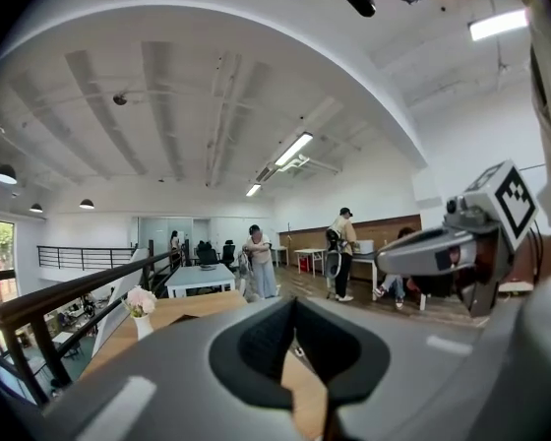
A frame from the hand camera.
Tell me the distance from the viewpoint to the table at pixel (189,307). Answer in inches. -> approx. 35.2in
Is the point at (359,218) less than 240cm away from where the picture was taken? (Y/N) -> N
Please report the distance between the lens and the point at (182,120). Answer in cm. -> approx. 253.5cm
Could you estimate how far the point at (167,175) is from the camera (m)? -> approx. 4.905m
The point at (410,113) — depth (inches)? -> approx. 62.1in
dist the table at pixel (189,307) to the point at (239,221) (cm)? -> approx. 530.4cm
